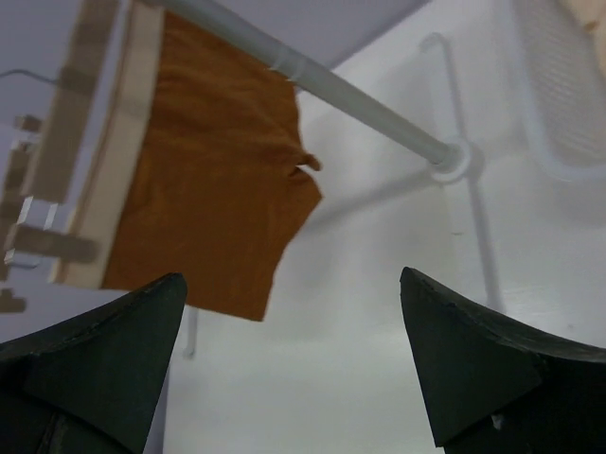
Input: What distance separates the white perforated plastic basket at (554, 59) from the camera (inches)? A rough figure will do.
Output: 13 inches
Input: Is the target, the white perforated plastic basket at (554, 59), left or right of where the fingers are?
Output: right
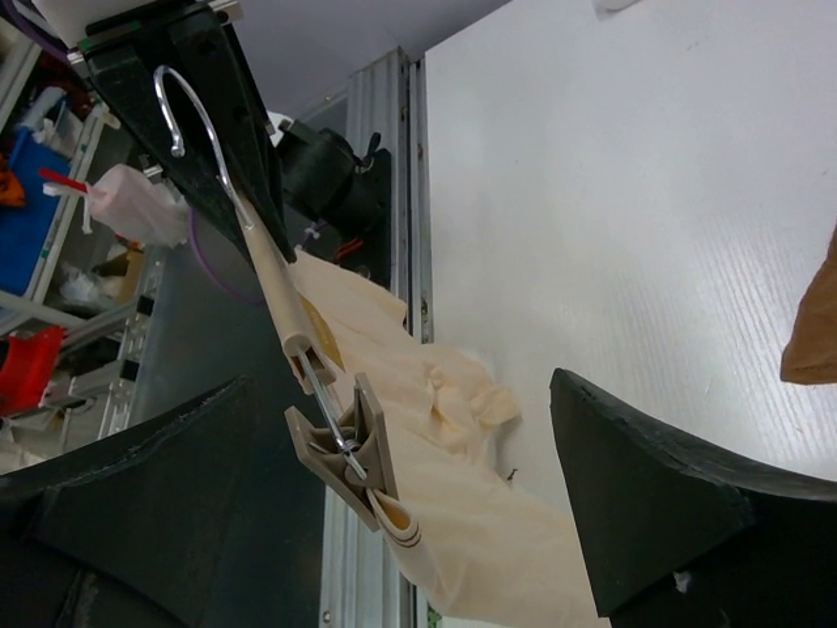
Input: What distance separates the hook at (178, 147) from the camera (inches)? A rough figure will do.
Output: 9 inches
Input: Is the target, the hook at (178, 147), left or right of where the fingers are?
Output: left
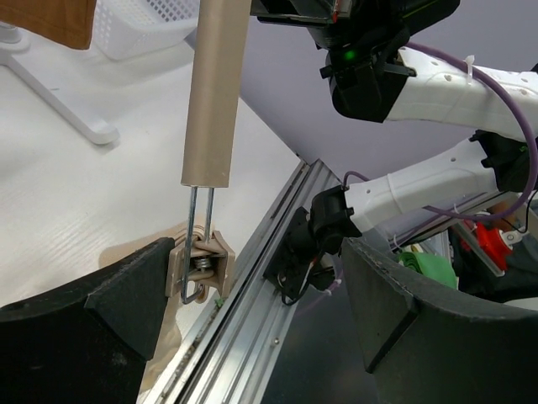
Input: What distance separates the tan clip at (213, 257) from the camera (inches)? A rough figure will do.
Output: 6 inches
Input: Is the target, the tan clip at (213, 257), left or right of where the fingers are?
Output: left
